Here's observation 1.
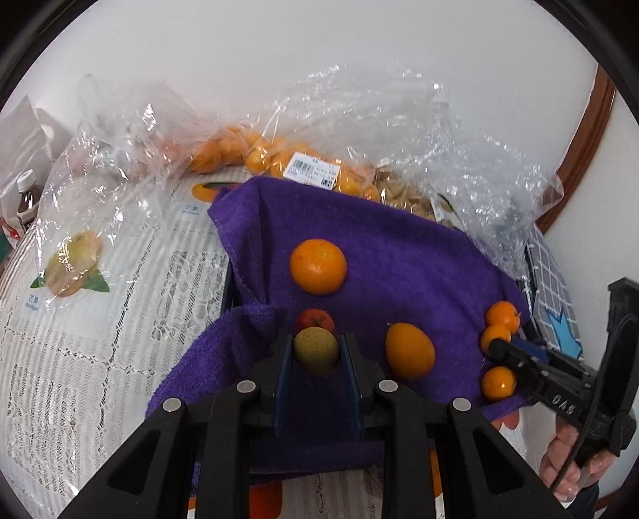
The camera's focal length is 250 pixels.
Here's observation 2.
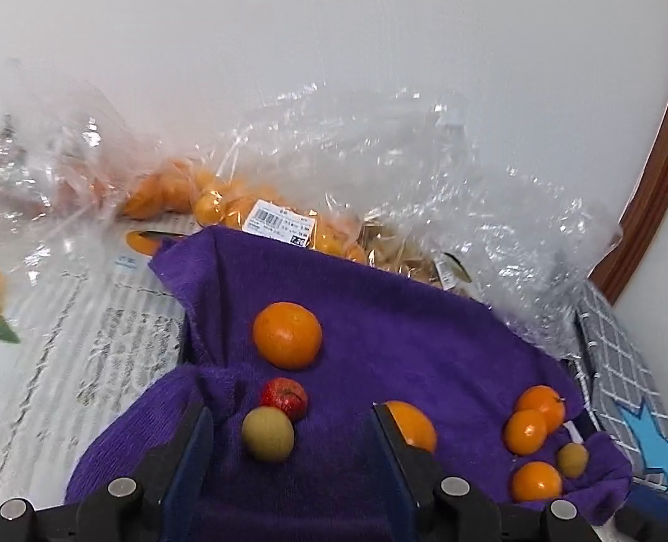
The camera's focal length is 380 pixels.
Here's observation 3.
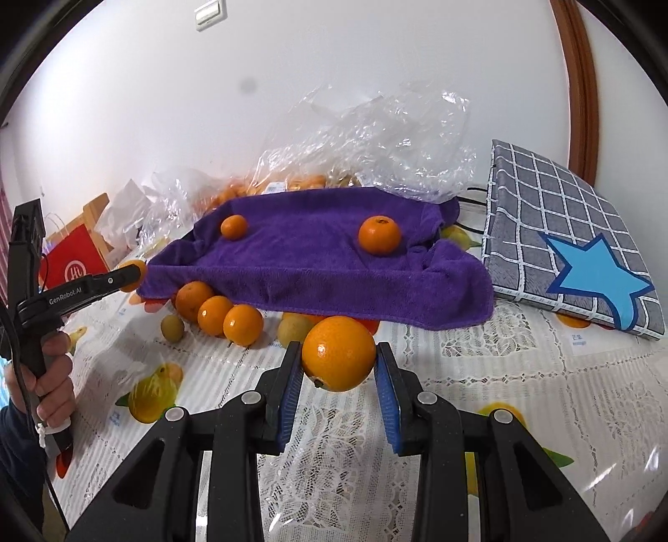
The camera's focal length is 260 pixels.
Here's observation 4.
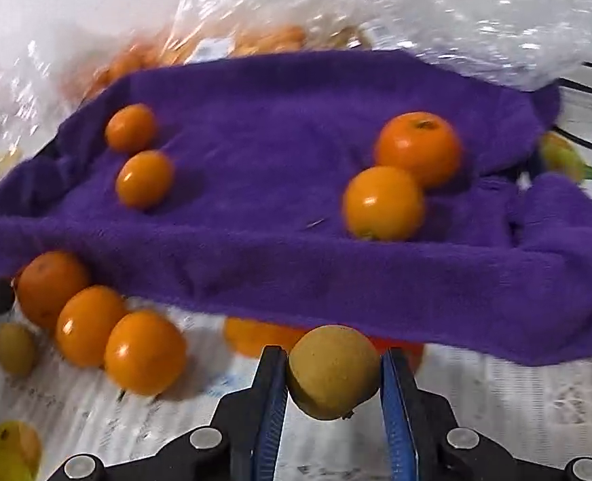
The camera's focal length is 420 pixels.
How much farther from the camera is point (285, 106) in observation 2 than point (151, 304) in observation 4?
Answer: 6.2 inches.
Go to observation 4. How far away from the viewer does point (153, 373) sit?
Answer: 5.6 inches.
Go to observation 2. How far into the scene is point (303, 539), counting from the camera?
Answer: 4.2 inches.
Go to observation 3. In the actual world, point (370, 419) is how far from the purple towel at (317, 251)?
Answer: 7.6 inches.
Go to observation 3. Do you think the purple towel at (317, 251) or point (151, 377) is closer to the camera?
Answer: Point (151, 377).
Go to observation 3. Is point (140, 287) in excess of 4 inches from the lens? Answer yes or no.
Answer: Yes.
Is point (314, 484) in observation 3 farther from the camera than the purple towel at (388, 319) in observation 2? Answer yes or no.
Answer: No.
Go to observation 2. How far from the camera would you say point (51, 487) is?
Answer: 4.0 inches.
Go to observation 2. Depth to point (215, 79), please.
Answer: 14.1 inches.
